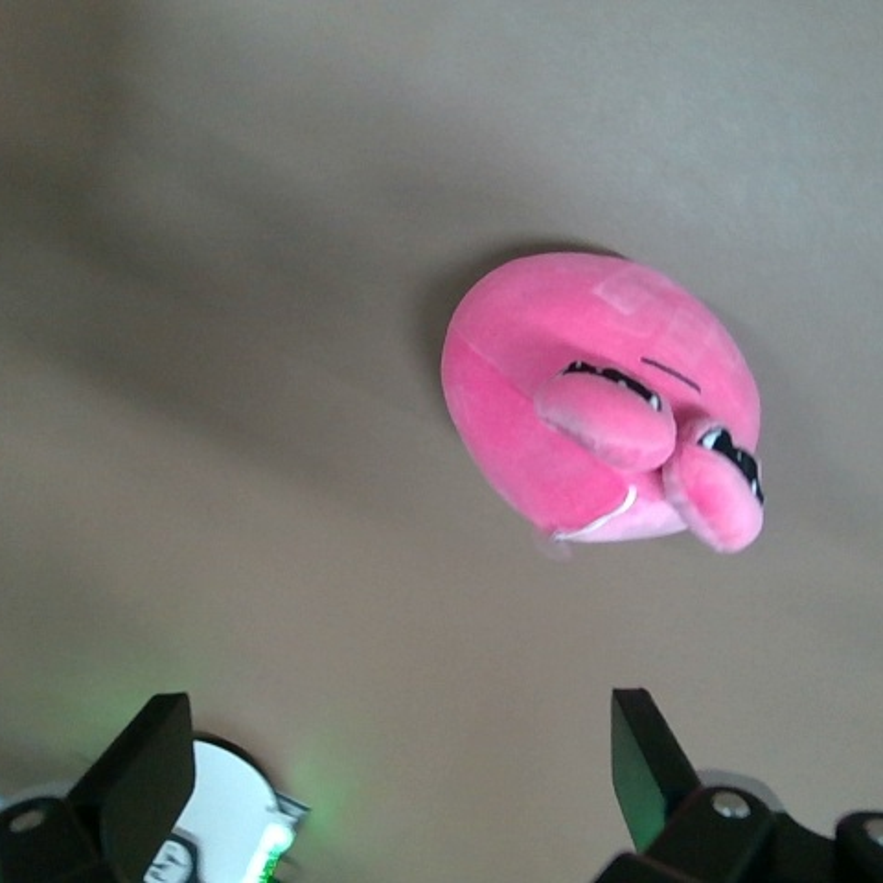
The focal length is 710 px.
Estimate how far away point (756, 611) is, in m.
0.528
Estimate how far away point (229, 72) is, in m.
0.435
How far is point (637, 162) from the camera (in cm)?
42.1
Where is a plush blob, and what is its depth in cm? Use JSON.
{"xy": [602, 400], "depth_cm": 28.9}
